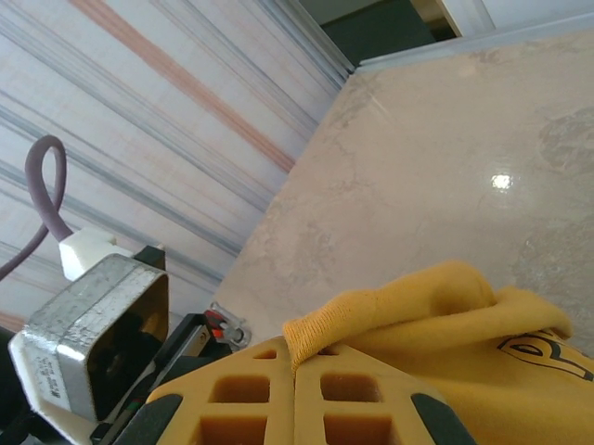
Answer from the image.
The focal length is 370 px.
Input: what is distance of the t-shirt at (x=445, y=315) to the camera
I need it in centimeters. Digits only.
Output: 11.9
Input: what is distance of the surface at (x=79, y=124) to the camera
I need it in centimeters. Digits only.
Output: 61.3
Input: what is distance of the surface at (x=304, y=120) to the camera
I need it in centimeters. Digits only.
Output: 82.4
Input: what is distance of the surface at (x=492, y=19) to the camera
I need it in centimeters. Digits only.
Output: 60.2
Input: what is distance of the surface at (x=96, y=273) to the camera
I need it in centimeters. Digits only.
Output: 12.5
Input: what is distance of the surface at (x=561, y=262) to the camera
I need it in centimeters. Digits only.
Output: 31.9
